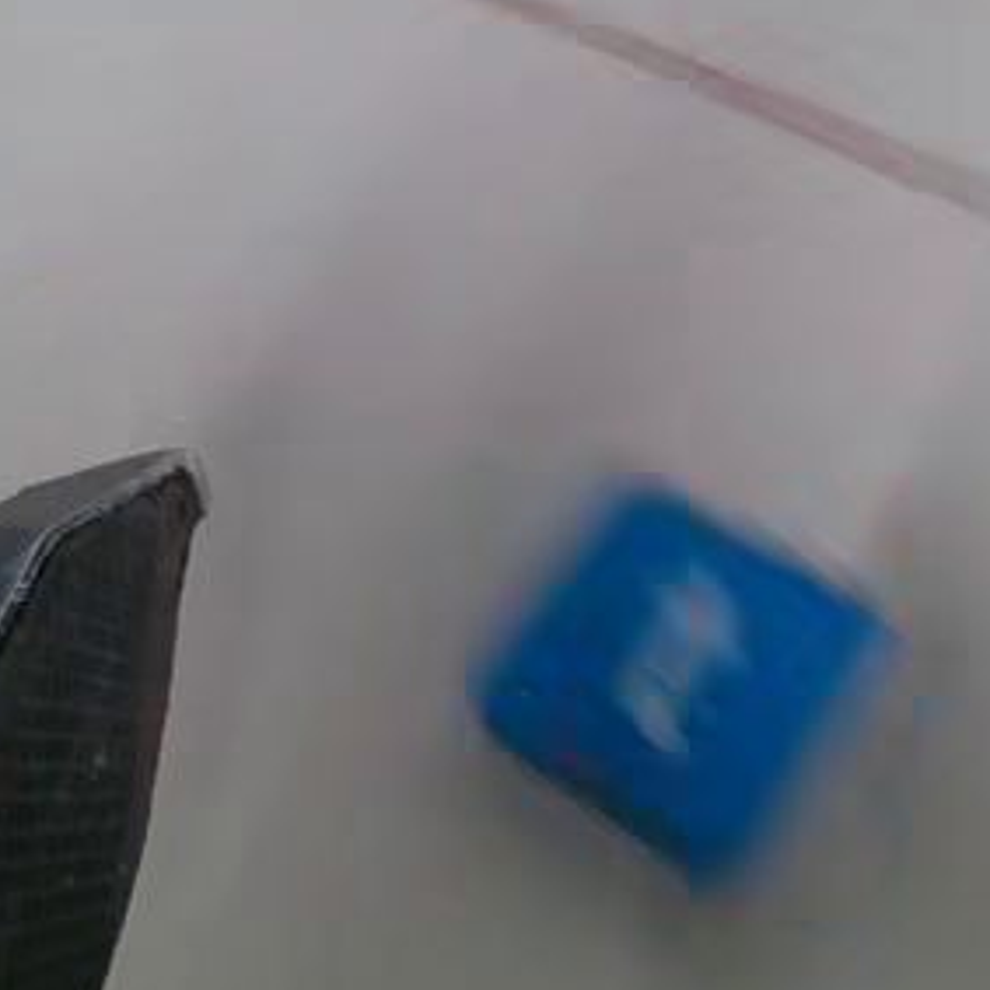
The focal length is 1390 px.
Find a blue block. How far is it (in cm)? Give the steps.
Position in the image: (669, 680)
Opposite edges: (595, 806), (776, 548)
Span in the image = √((776 - 595)² + (806 - 548)²) = 315 px
Actual span ≈ 2.9 cm
Distance from the camera = focal length × actual span / span in the image = 1390 × 2.9 / 315 = 12.8 cm
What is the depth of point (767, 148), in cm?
17.7
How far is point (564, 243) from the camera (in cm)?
16.9
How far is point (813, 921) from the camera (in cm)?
12.1
